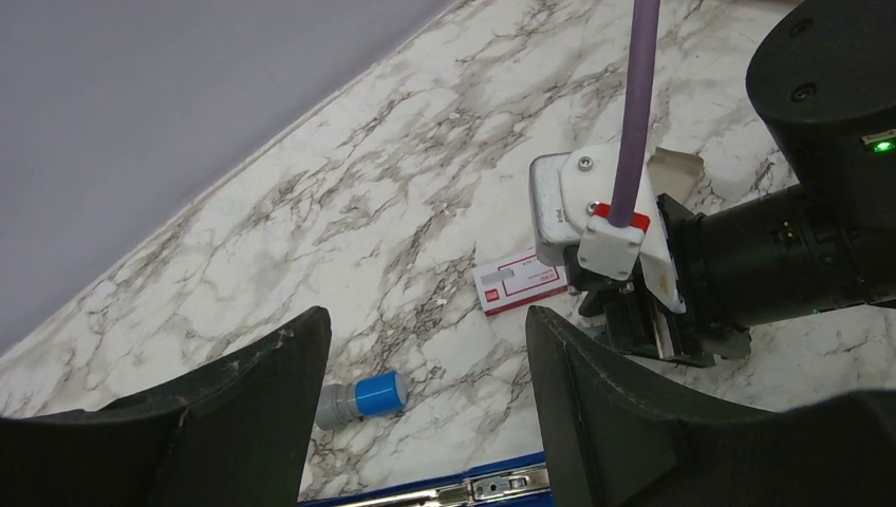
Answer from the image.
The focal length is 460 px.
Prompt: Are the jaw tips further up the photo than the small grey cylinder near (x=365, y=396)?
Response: Yes.

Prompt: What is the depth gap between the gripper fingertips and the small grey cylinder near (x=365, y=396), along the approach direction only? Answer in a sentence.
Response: Looking down the gripper's axis, the fingertips are behind the small grey cylinder near (x=365, y=396) by 5.5cm.

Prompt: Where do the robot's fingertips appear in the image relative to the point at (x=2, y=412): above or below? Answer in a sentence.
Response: In the image, the robot's fingertips are above the point at (x=2, y=412).

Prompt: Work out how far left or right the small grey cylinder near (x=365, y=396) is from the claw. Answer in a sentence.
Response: The left/right displacement of the small grey cylinder near (x=365, y=396) relative to the tool tip is 5.5cm to the left.

